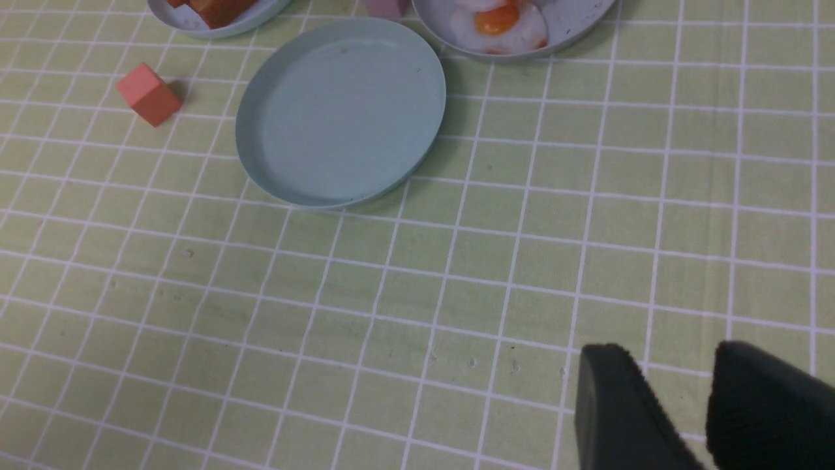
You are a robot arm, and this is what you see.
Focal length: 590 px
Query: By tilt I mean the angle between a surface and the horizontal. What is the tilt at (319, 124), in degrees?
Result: 0°
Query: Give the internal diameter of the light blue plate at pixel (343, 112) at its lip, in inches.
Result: 6.8 inches
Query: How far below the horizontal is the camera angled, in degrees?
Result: 63°
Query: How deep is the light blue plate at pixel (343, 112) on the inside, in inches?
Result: 0.6 inches
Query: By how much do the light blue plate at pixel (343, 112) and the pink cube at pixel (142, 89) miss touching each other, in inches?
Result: 2.9 inches
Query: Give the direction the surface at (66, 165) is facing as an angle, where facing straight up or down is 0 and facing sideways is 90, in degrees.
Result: 0°
